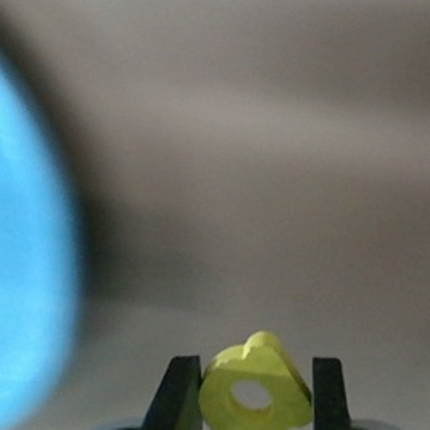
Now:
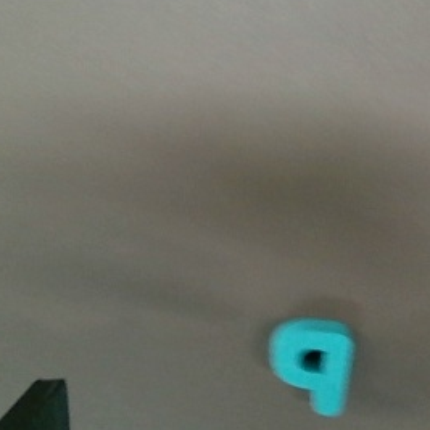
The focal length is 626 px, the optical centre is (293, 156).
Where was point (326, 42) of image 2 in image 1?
out of view
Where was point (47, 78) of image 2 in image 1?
out of view
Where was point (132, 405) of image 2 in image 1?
out of view
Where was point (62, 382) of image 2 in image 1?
on the gripper
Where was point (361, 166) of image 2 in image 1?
out of view
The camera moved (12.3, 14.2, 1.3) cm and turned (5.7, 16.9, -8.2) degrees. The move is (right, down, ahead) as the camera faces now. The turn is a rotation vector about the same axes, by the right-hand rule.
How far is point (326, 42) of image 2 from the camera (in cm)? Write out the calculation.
In image 1: out of view, so can't triangulate
Depth by eye: about 19.1 cm
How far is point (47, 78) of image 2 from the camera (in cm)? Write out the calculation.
In image 1: out of view, so can't triangulate
Depth by eye: about 19.1 cm
